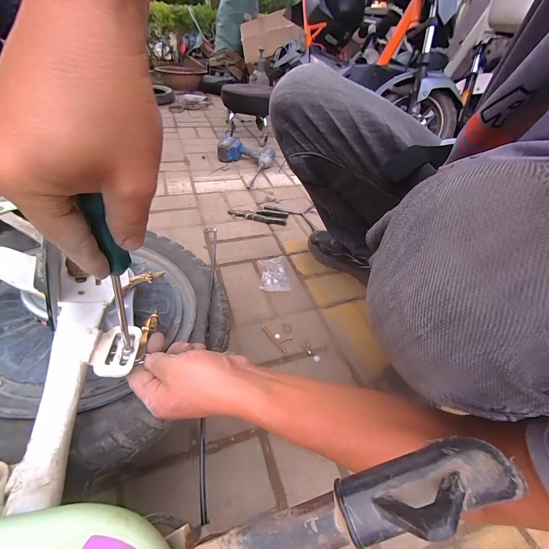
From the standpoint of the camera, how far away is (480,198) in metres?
0.120

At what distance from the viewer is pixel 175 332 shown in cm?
35.9

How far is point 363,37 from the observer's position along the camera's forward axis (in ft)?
5.949

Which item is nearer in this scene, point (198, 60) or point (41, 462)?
point (41, 462)

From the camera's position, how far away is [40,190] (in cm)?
11.8

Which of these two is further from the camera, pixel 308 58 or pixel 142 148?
pixel 308 58

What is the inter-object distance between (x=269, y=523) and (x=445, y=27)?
154.7 cm

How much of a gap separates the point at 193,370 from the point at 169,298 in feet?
0.598

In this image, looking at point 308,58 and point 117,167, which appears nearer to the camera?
point 117,167

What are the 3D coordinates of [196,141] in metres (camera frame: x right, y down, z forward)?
(-0.390, -0.667, 1.315)

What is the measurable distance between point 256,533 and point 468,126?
0.321 meters

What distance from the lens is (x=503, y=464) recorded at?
11.8cm

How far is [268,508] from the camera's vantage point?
35.9 cm

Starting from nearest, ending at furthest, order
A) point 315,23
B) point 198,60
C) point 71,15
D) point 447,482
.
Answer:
point 71,15, point 447,482, point 315,23, point 198,60

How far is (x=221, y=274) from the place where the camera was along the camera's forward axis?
0.666 metres

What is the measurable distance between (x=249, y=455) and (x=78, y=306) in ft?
1.062

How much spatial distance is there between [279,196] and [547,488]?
3.071 feet

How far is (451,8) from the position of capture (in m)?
1.050

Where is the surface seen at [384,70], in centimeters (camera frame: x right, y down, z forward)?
(51.2, -94.8, 122.0)

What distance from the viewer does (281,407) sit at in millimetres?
228

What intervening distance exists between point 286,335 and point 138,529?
0.414 metres

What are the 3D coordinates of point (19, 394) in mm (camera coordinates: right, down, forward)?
(-252, 119, 259)

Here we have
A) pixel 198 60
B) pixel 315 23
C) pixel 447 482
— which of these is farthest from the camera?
pixel 198 60
